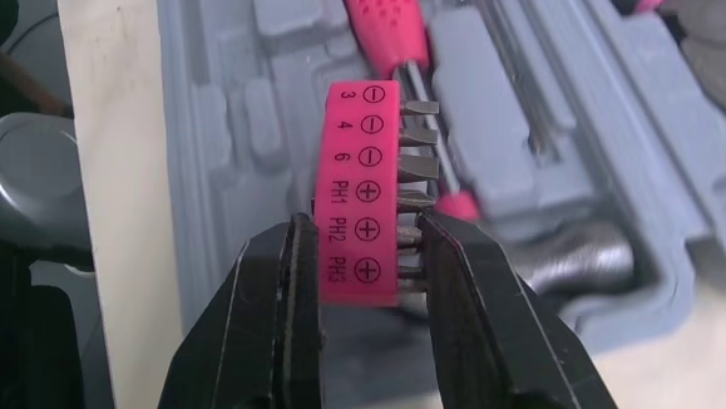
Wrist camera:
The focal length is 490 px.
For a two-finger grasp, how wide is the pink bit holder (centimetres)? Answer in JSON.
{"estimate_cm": 1.7}

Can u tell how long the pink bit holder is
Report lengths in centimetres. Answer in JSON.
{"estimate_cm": 4.9}

